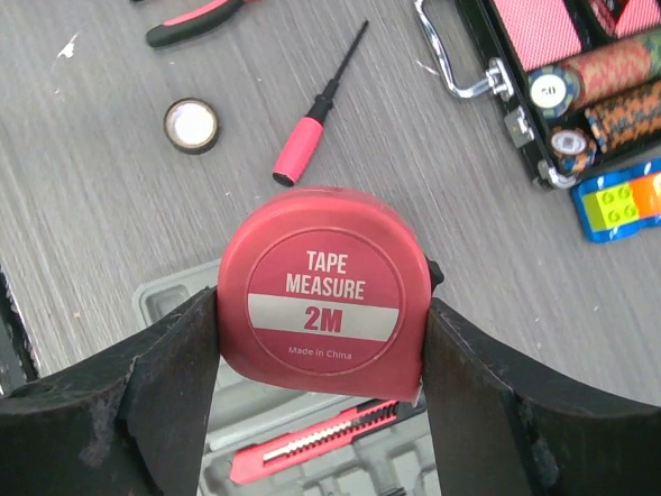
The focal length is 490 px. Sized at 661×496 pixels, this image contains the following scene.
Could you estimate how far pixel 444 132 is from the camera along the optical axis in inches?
16.39

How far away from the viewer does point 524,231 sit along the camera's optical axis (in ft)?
1.378

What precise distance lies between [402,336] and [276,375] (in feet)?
0.123

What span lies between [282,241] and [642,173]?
0.406 metres

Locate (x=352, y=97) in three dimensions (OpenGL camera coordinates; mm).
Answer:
(19, 127, -407)

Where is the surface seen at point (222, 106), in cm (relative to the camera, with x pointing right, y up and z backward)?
(-8.7, 11.4, -39.0)

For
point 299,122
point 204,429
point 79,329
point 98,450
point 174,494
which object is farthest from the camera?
point 299,122

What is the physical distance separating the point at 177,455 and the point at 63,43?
0.383 metres

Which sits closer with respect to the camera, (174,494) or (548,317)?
(174,494)

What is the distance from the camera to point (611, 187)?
1.299 ft

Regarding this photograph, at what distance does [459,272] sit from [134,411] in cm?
35.8

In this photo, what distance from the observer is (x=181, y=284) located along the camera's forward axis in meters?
0.358

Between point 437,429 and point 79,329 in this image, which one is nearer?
point 437,429

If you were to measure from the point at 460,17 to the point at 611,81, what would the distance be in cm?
13.7

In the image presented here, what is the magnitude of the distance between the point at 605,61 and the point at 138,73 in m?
0.377

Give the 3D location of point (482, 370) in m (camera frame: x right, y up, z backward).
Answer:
(0.027, -0.022, -0.087)

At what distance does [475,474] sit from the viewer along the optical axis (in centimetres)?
9.1

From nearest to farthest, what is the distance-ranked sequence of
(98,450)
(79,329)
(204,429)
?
(98,450) → (204,429) → (79,329)

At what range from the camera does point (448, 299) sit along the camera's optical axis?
405 millimetres

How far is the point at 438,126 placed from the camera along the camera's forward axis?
1.364ft

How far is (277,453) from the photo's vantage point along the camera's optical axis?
1.181ft

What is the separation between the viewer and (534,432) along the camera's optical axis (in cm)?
6.5

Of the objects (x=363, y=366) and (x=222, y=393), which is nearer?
(x=363, y=366)
